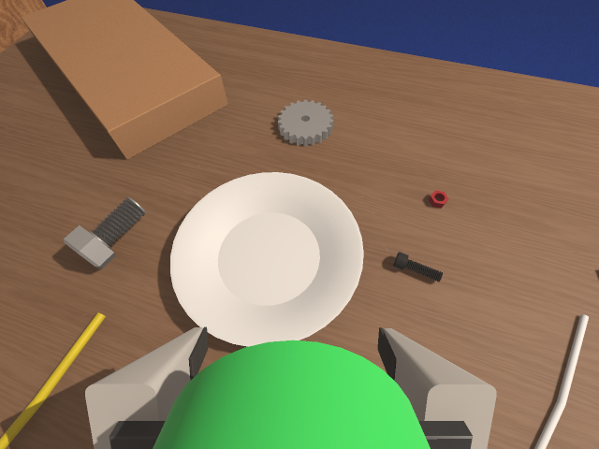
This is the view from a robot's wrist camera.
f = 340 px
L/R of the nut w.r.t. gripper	Right.
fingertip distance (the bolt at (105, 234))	18.8cm.
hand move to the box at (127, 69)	Left: 16.4cm, up: 15.0cm and forward: 23.5cm.
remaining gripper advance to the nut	15.5cm.
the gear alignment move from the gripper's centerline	Right: 1.1cm and up: 9.8cm.
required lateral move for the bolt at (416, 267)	Right.
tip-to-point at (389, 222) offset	Right: 7.9cm, up: 1.6cm and forward: 14.2cm.
